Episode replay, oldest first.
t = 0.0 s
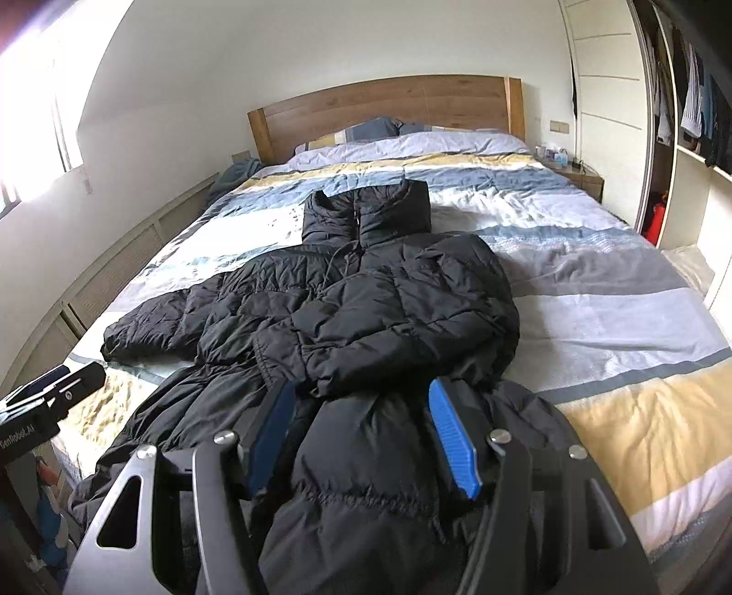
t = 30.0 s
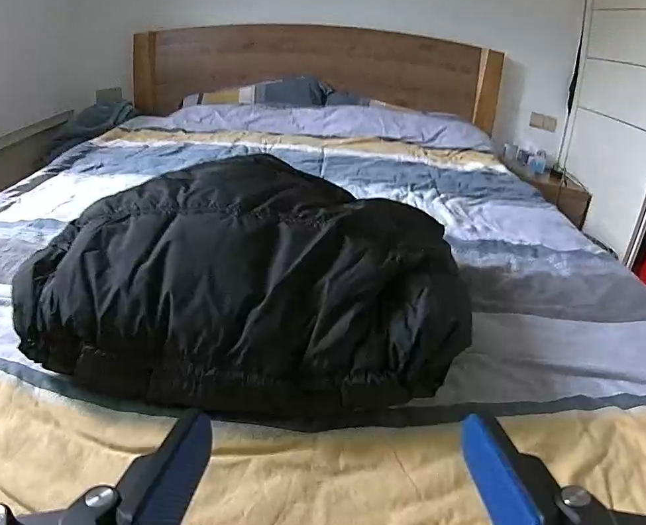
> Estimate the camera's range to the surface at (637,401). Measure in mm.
398 mm
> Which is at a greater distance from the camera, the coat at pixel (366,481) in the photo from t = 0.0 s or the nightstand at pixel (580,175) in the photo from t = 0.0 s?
the nightstand
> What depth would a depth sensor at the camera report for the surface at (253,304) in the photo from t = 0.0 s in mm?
462 mm
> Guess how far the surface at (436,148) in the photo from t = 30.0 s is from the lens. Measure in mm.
1581 mm
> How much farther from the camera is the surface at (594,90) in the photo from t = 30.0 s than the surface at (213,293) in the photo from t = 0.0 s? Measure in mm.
1160 mm
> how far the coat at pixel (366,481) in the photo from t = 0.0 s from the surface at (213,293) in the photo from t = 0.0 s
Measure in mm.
474 mm
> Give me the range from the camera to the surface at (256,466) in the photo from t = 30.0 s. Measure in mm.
321 mm
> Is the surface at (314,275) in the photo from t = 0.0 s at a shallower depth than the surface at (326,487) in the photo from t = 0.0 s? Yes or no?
no
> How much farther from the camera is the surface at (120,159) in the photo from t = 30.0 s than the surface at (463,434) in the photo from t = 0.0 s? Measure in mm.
1129 mm
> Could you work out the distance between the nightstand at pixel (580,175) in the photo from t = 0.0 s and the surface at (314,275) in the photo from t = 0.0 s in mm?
1830 mm
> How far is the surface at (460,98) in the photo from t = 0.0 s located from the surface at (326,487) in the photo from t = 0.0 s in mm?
2011 mm
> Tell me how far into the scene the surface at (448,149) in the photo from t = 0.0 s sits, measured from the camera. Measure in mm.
1257 mm
